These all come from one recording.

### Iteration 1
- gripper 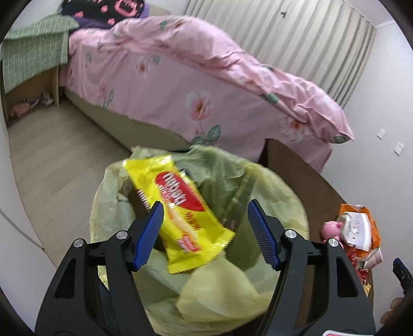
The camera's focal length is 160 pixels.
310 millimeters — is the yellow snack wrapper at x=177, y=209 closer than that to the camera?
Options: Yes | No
Yes
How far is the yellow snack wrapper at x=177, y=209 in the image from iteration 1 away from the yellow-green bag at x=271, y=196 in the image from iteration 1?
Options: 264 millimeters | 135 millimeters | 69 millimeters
135 millimeters

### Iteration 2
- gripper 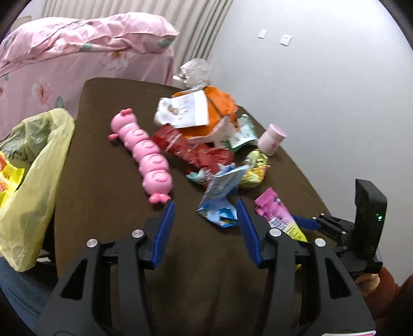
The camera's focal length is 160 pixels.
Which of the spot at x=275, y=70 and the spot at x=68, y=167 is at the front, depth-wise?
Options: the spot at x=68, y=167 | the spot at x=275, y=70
the spot at x=68, y=167
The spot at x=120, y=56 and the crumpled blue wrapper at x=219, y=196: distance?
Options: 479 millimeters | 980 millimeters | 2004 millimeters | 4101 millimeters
479 millimeters
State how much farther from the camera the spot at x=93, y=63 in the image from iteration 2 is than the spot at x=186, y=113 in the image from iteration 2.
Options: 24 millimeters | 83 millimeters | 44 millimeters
83 millimeters
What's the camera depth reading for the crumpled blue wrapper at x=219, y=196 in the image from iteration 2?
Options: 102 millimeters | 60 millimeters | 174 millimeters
174 millimeters

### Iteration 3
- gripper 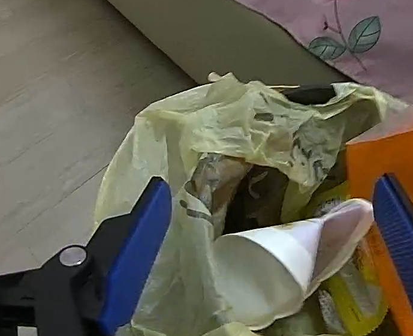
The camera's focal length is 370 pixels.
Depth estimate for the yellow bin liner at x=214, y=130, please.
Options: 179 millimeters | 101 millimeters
179 millimeters
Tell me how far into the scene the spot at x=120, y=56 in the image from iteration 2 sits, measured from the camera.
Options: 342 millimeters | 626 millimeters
342 millimeters
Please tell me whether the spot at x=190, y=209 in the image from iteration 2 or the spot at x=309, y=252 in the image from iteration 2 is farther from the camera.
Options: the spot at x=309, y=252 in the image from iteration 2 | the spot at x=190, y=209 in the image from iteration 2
the spot at x=190, y=209 in the image from iteration 2
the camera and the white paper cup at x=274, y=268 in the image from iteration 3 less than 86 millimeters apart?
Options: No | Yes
No
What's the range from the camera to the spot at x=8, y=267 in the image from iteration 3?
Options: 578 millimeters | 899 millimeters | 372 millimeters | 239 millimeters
578 millimeters
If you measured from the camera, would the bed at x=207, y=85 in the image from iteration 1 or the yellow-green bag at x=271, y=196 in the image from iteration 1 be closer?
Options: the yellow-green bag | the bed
the yellow-green bag
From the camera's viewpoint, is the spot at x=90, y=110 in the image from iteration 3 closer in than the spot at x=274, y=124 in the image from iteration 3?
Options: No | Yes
No
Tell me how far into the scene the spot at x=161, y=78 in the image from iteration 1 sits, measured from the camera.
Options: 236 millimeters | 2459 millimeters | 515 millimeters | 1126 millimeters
515 millimeters
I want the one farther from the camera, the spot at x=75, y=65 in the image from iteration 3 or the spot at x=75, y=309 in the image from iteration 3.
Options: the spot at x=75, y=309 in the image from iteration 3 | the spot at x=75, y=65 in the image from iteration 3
the spot at x=75, y=65 in the image from iteration 3
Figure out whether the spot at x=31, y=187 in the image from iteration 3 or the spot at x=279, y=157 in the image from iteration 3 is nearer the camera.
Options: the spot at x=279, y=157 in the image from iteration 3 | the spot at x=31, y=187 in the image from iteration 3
the spot at x=279, y=157 in the image from iteration 3
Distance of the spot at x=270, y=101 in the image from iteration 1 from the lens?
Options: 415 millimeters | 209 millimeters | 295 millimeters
415 millimeters
